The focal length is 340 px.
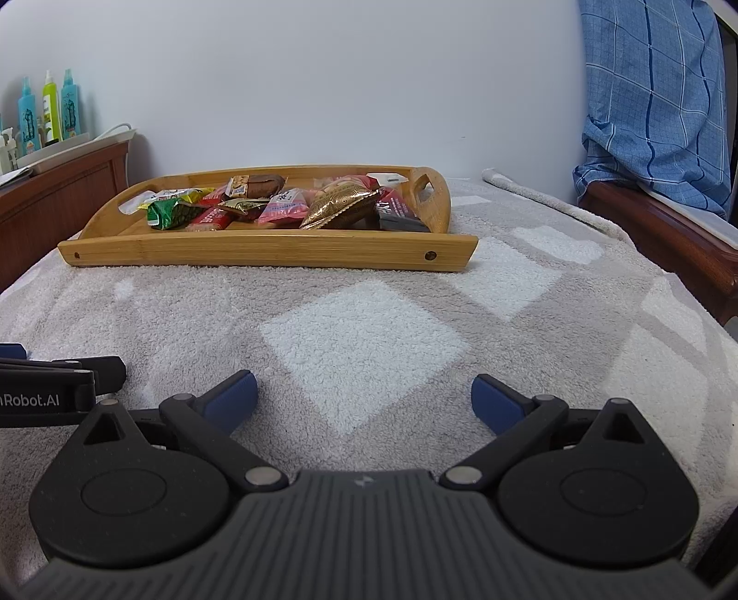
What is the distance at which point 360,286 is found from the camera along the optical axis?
0.223 meters

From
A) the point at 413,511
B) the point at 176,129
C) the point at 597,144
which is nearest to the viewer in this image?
the point at 413,511

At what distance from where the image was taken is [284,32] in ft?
1.629

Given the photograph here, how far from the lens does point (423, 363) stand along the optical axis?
0.169 meters

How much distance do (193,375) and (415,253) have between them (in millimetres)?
157

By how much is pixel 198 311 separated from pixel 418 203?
0.743ft

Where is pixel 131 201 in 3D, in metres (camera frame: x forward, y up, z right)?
(0.338, 0.112, -0.283)

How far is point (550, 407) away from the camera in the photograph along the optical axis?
0.265ft

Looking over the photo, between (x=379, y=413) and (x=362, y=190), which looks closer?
(x=379, y=413)

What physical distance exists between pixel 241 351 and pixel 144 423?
10.0 centimetres

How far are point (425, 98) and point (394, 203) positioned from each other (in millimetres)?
426

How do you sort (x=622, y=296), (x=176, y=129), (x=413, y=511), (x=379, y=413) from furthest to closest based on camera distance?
(x=176, y=129), (x=622, y=296), (x=379, y=413), (x=413, y=511)

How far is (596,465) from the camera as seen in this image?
51 millimetres

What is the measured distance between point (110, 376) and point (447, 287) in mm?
204

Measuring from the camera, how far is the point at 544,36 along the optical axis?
1.523ft

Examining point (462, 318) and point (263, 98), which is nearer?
point (462, 318)

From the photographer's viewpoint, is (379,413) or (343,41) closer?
(379,413)

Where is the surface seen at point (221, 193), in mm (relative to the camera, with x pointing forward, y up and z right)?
(341, 109, -156)

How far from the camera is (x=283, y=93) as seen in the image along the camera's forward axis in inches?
22.26

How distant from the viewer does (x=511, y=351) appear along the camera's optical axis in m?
0.174

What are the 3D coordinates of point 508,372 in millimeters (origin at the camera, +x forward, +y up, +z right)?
(162, -40, 73)

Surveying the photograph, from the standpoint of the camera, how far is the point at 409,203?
33.9cm

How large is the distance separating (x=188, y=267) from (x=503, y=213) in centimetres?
33.4
